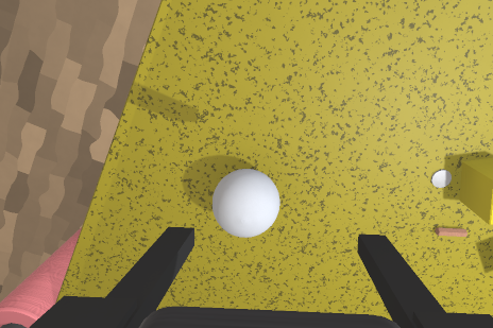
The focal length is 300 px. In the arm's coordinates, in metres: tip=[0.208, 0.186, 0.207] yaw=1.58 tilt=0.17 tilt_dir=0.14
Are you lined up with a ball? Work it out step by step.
Ball: at (245, 203)
Where the gripper would land: (275, 144)
Error right in the image ≈ -0.025 m
Error up in the image ≈ -0.034 m
Image right, in the arm's axes = (cos(yaw), sin(yaw)) = (cos(1.58), sin(1.58)) = (-0.009, 1.000)
Image up, in the arm's axes = (-sin(yaw), cos(yaw)) = (-1.000, -0.009)
Move = error right × image right + error up × image up = -0.025 × (-0.009, 1.000) + (-0.034) × (-1.000, -0.009) = (0.034, -0.025) m
Target = tip + move = (0.208, 0.186) + (0.034, -0.025) = (0.242, 0.161) m
Distance to move = √(0.034² + (-0.025)²) = 0.042 m
Lined up (within 0.02 m)? 0.042 ≥ 0.02, so no
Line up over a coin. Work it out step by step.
Coin: at (441, 178)
Where the gripper would land: (275, 144)
Error right in the image ≈ 0.180 m
Error up in the image ≈ -0.034 m
Image right, in the arm's axes = (cos(yaw), sin(yaw)) = (cos(1.58), sin(1.58)) = (-0.009, 1.000)
Image up, in the arm's axes = (-sin(yaw), cos(yaw)) = (-1.000, -0.009)
Move = error right × image right + error up × image up = 0.180 × (-0.009, 1.000) + (-0.034) × (-1.000, -0.009) = (0.032, 0.180) m
Target = tip + move = (0.208, 0.186) + (0.032, 0.180) = (0.240, 0.366) m
Distance to move = √(0.032² + 0.180²) = 0.183 m
Lined up already (within 0.02 m)? 0.183 ≥ 0.02, so no
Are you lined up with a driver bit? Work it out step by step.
Driver bit: at (451, 231)
Where the gripper would land: (275, 144)
Error right in the image ≈ 0.200 m
Error up in the image ≈ -0.096 m
Image right, in the arm's axes = (cos(yaw), sin(yaw)) = (cos(1.58), sin(1.58)) = (-0.009, 1.000)
Image up, in the arm's axes = (-sin(yaw), cos(yaw)) = (-1.000, -0.009)
Move = error right × image right + error up × image up = 0.200 × (-0.009, 1.000) + (-0.096) × (-1.000, -0.009) = (0.094, 0.201) m
Target = tip + move = (0.208, 0.186) + (0.094, 0.201) = (0.302, 0.387) m
Distance to move = √(0.094² + 0.201²) = 0.222 m
Lined up (within 0.02 m)? 0.222 ≥ 0.02, so no
